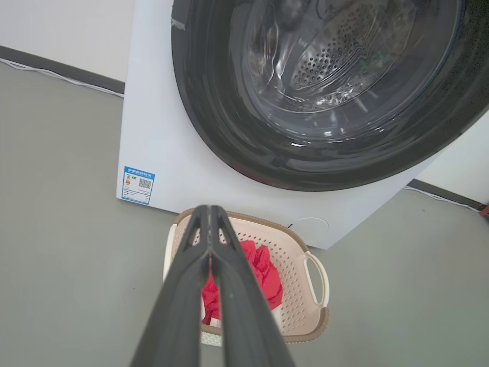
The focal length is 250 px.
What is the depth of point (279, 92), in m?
0.449
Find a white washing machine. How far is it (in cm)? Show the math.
Pixel: (300, 98)
Endpoints: (122, 124), (470, 124)
Size in the image = 470 - 122 = 348 px
Real size ≈ 59.0 cm
Depth = focal length · real size / size in the image = 250 · 59.0 / 348 = 42.4 cm
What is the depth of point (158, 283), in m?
0.531
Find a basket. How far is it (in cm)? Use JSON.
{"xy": [305, 311], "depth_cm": 47.3}
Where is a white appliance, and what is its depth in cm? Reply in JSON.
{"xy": [175, 177], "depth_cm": 56.0}
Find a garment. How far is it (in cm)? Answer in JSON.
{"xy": [257, 255], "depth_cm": 54.1}
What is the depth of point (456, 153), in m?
1.022
